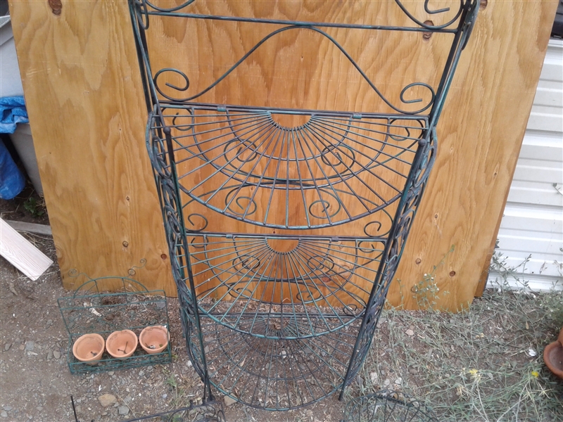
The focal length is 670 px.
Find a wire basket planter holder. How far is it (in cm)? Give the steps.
Position in the image: (113, 319)
Endpoints: (62, 318), (167, 322)
Span in the image = sqrt((167 - 62)**2 + (322 - 318)**2) = 105 px
Real span ~ 30.0 cm
Depth = focal length * real span / span in the image = 670 * 30.0 / 105 = 191.4 cm
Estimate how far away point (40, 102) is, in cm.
170.8
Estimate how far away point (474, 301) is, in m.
2.019
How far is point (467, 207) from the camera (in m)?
1.811
